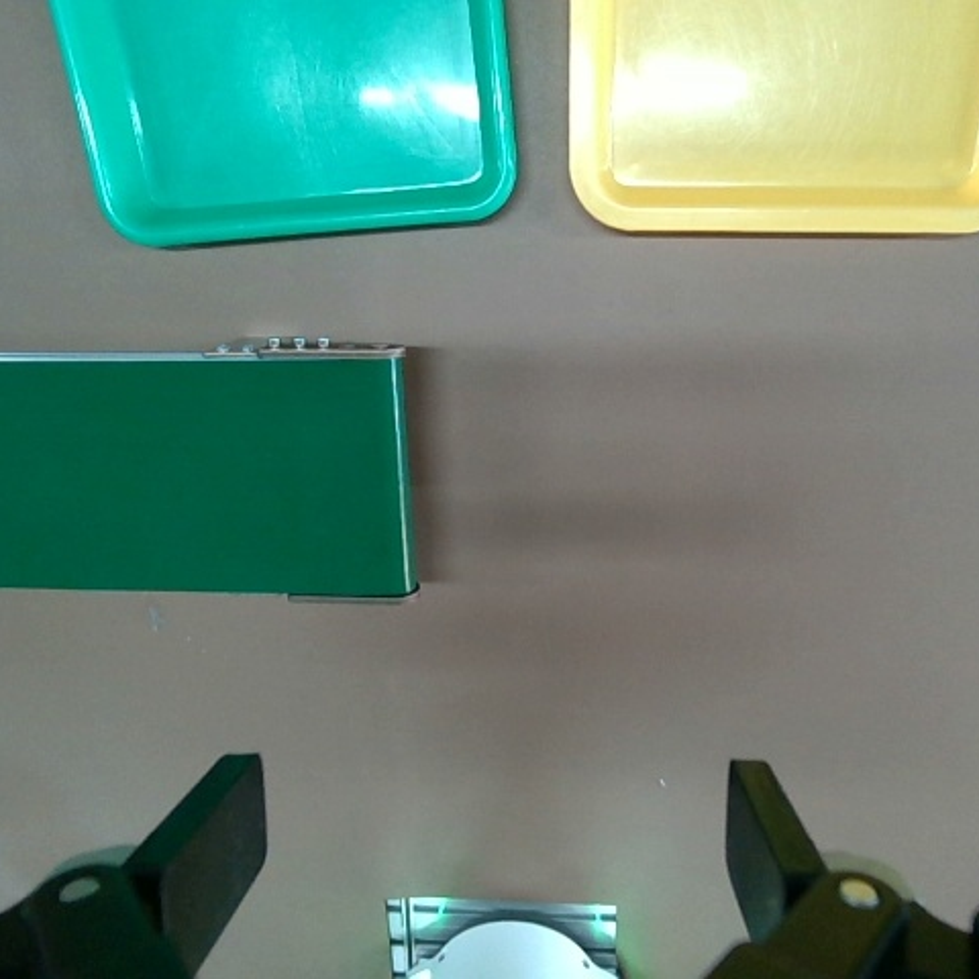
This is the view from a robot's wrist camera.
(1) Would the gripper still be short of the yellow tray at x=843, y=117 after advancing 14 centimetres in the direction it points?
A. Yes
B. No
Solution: A. Yes
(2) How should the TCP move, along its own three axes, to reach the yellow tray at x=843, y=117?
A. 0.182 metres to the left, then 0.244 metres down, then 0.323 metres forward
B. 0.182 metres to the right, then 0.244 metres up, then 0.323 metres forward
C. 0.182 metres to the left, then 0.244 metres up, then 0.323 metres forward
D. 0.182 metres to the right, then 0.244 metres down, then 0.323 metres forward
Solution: B. 0.182 metres to the right, then 0.244 metres up, then 0.323 metres forward
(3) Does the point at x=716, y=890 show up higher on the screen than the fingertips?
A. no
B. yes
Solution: A. no
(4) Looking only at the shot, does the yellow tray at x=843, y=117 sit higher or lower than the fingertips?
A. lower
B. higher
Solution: B. higher
